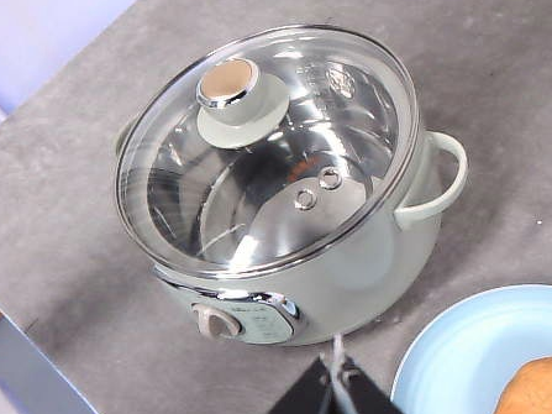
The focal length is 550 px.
Query: I'm about to grab the steamer. How wide is it?
A. 153 centimeters
B. 81 centimeters
C. 43 centimeters
D. 23 centimeters
Result: D. 23 centimeters
Query: Give me the range from the camera to the steamer.
A. 103 centimeters
B. 61 centimeters
C. 37 centimeters
D. 171 centimeters
Result: C. 37 centimeters
